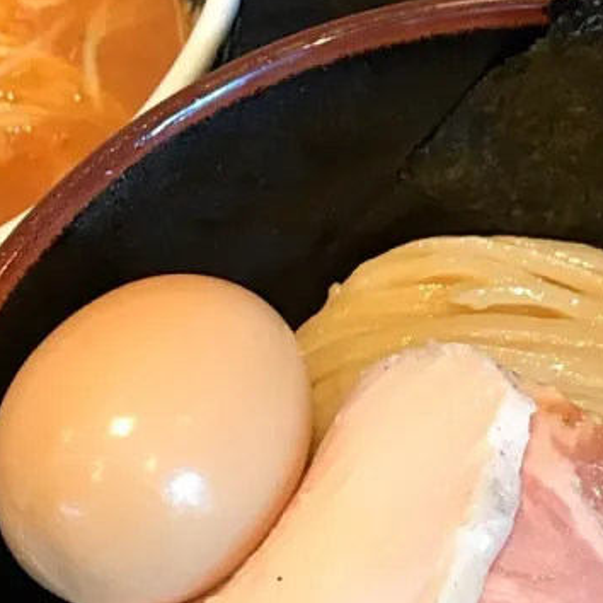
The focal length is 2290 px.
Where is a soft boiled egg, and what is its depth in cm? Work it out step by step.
Location: (152, 443)
Endpoints: (43, 583), (261, 300)
Apparent size = √((261 - 43)² + (583 - 300)²) = 357 px
True size ≈ 5.6 cm
Distance = focal length × true size / apparent size = 2290 × 5.6 / 357 = 35.9 cm
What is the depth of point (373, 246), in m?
0.43
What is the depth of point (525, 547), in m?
0.35
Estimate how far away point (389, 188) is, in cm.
41.6
